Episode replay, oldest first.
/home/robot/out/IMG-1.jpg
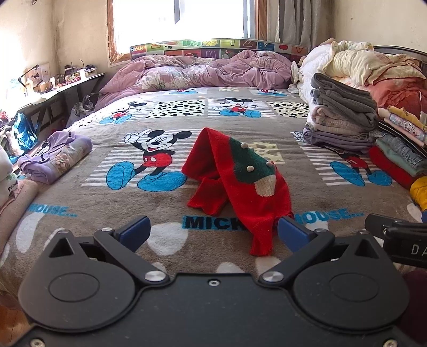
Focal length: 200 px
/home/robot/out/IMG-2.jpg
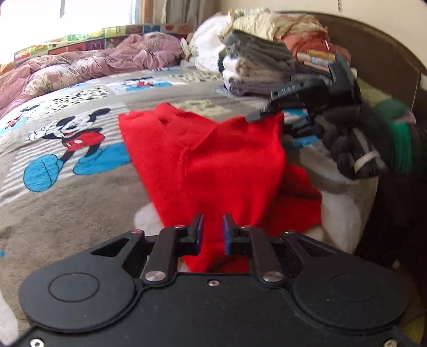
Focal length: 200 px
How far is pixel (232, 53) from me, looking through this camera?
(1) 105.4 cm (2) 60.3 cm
2

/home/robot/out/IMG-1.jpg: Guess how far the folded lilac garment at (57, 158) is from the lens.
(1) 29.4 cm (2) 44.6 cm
2

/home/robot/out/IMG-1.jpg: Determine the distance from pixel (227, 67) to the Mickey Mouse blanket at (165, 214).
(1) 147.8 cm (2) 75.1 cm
1

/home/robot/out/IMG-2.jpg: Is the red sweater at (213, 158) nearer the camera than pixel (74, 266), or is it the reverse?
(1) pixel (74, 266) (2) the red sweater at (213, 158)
1

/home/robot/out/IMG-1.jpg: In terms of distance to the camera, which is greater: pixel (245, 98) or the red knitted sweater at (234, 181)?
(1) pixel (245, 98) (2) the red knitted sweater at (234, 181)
1

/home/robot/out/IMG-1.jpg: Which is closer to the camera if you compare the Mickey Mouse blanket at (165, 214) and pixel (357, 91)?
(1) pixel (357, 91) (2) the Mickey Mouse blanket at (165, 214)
2

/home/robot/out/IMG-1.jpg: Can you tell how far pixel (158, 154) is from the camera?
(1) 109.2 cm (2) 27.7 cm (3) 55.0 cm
3

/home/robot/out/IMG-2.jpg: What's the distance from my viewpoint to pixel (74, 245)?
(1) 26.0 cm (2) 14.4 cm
2

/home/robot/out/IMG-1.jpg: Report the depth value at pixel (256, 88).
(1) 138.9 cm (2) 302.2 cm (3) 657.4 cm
1

